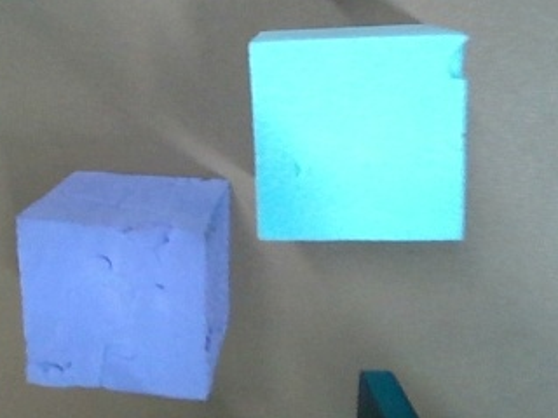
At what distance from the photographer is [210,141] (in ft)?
0.837

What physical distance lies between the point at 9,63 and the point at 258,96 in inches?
4.63

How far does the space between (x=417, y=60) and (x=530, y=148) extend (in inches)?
3.49

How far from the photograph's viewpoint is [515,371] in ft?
0.917

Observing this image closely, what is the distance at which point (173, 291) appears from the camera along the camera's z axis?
21.2 cm

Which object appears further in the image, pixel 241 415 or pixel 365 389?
pixel 241 415

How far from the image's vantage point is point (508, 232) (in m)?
0.263

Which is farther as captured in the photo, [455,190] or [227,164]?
[227,164]

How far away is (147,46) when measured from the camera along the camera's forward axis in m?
0.245

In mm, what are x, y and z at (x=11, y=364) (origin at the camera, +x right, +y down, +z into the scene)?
(-116, 68, 288)

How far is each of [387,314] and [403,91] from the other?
0.374ft

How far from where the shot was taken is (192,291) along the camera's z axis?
212 millimetres

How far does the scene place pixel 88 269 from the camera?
210mm

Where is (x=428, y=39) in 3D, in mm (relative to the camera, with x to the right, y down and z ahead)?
(40, -46, 183)

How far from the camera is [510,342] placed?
276mm

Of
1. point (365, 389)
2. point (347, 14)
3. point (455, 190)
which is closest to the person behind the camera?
point (365, 389)

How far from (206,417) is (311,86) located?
16.5 centimetres
